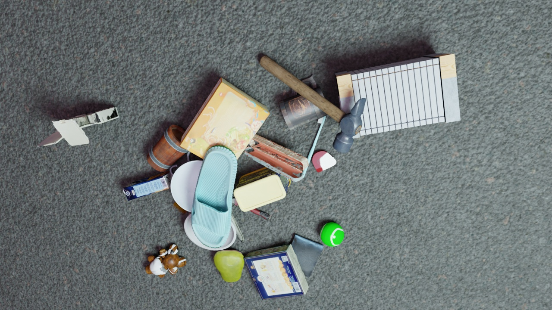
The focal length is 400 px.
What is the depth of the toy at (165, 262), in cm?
117.3
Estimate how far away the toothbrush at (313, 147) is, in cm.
104.7
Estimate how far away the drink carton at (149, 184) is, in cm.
110.7
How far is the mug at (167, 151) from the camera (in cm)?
106.9
